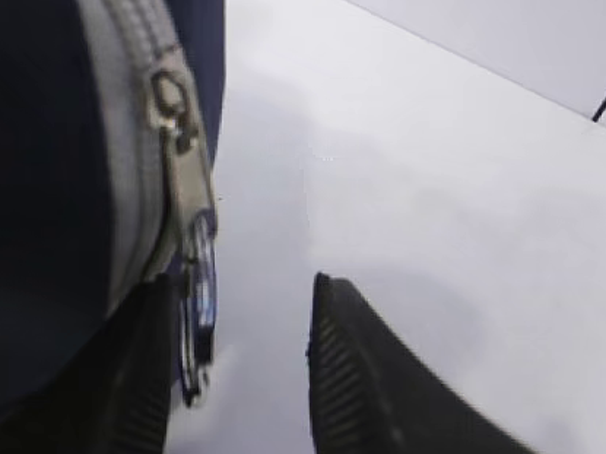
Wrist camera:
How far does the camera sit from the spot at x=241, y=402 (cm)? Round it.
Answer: 25 centimetres.
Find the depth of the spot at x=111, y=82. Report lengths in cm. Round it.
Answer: 8 centimetres.
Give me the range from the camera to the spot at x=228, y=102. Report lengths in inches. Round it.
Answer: 14 inches.
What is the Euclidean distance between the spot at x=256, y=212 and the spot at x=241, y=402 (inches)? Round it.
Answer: 4 inches.
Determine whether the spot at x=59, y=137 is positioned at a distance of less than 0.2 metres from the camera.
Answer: Yep.
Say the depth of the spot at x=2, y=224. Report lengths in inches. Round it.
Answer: 4 inches.
